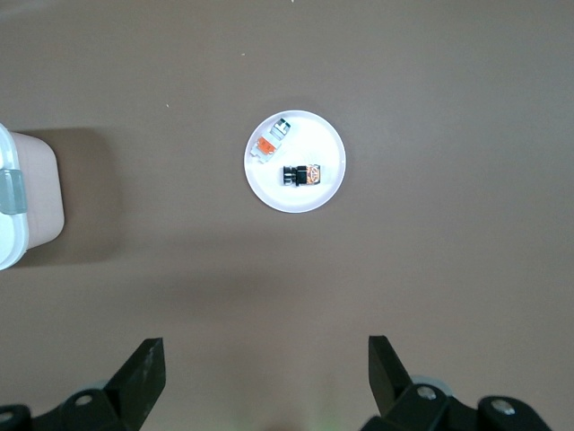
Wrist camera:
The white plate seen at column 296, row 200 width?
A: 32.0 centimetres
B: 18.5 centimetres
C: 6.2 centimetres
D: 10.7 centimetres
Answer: B
